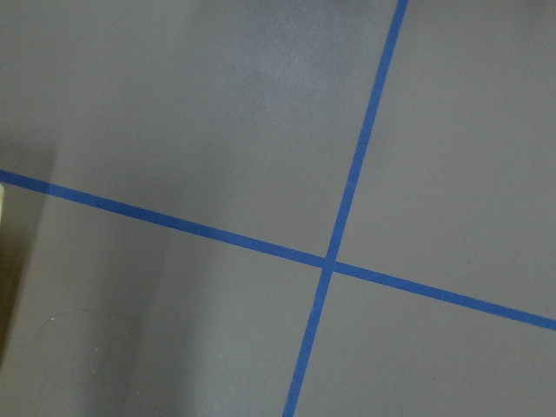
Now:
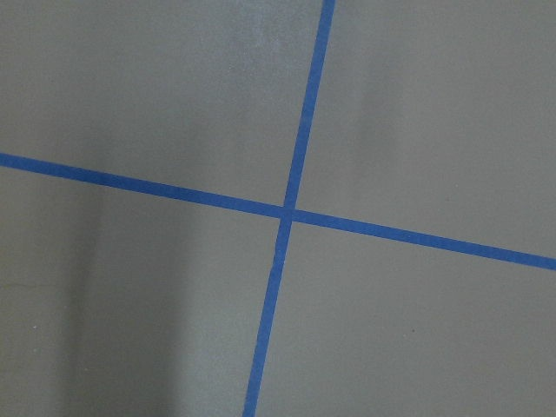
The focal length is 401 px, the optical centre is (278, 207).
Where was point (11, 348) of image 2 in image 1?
[77, 366]
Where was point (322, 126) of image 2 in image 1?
[364, 190]
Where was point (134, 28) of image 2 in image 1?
[211, 96]
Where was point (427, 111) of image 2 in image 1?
[456, 184]
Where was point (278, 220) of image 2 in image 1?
[320, 269]
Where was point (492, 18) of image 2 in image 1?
[516, 108]
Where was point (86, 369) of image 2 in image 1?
[140, 391]
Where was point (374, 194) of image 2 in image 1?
[406, 253]
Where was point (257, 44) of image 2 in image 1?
[314, 117]
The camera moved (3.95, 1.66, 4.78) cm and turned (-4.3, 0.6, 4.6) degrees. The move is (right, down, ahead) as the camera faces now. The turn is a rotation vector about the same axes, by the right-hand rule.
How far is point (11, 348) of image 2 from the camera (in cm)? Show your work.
Same point in image 1: (77, 366)
Lens distortion: small
Without the rotation = (77, 366) rotated by (4.3, -0.6, -4.6) degrees = (89, 348)
Disparity in x = 89 - 11 = 78 px
Pixels from centre = 89 - 278 = -189 px
Depth = (focal length * move right - pixels from centre * move ahead) / disparity = (401 * 3.95 - (-189) * 4.78) / 78 = (1583.95 - (-903.42)) / 78 = 2487.37 / 78 = 31.9 cm
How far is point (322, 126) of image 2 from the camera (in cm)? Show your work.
Same point in image 1: (364, 190)
Lens distortion: small
Without the rotation = (364, 190) rotated by (4.3, -0.6, -4.6) degrees = (357, 153)
Disparity in x = 357 - 322 = 35 px
Pixels from centre = 357 - 278 = 79 px
Depth = (focal length * move right - pixels from centre * move ahead) / disparity = (401 * 3.95 - 79 * 4.78) / 35 = (1583.95 - 377.62) / 35 = 1206.33 / 35 = 34.5 cm
